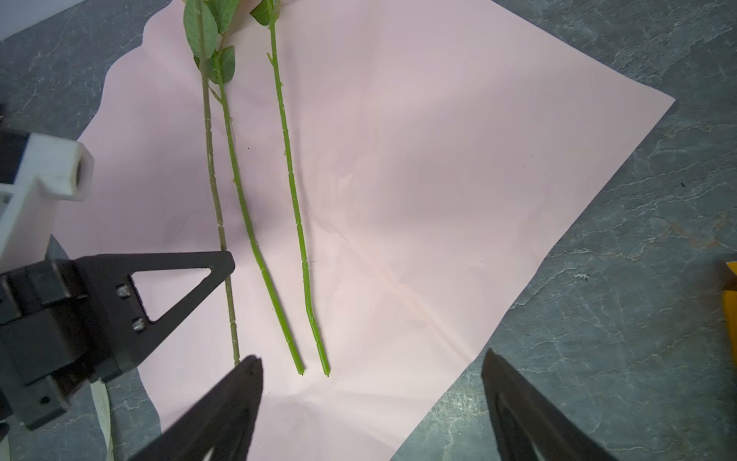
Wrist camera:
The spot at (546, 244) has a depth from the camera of 8.5 inches.
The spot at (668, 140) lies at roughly 8.1 inches from the camera.
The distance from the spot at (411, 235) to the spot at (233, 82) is 11.0 inches.
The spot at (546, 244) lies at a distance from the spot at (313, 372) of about 9.3 inches.
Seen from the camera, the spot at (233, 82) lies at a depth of 12.4 inches.
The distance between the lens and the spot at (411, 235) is 9.5 inches.
